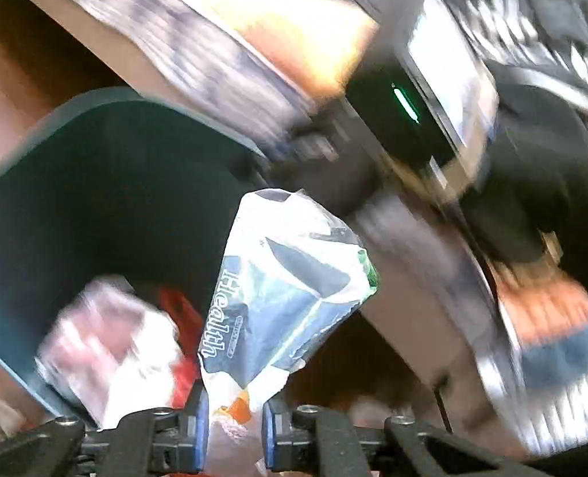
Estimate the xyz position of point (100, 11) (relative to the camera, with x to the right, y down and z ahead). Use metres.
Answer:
(-0.304, -0.392, 0.595)

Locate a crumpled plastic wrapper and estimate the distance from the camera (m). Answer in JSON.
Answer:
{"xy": [279, 296], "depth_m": 0.146}

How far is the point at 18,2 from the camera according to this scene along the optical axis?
3.843 feet

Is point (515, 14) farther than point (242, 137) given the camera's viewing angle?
Yes

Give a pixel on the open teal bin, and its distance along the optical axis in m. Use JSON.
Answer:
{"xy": [20, 227], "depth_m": 0.274}

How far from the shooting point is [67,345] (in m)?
0.35

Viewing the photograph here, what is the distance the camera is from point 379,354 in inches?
25.47

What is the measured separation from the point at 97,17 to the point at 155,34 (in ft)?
0.56

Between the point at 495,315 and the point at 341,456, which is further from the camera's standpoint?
the point at 495,315

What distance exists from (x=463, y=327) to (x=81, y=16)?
0.79 m

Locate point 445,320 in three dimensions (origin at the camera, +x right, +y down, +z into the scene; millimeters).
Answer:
(148, 76, 395)

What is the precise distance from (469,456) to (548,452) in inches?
13.53

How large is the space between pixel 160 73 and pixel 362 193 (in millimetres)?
444

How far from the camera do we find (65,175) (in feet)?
0.99

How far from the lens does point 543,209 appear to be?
0.733 ft

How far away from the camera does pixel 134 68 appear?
0.60 meters

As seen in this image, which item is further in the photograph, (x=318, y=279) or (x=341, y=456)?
(x=318, y=279)

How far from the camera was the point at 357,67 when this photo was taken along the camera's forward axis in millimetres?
161

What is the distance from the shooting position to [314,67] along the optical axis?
39.7cm
